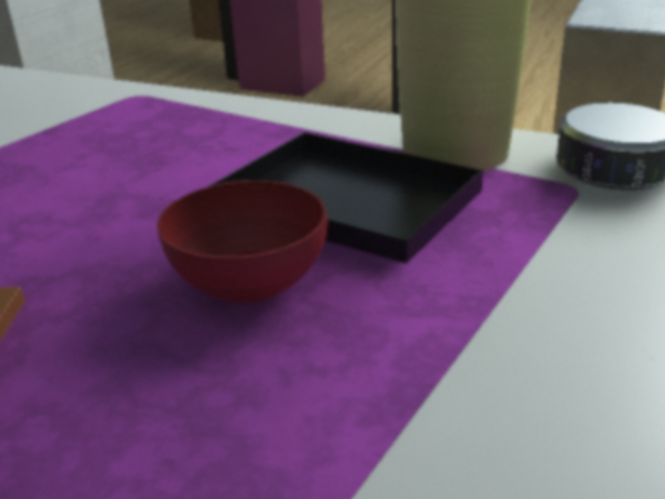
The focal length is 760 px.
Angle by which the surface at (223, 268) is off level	85 deg
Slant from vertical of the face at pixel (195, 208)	8 deg
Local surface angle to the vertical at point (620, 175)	1 deg
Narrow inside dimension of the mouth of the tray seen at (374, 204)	0.107 meters
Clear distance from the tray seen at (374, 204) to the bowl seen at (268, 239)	0.017 meters
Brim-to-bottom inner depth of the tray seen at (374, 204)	0.014 meters
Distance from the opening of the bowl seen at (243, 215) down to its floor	0.037 meters
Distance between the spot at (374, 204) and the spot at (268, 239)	0.085 meters
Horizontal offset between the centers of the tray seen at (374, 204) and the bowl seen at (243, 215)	0.112 meters
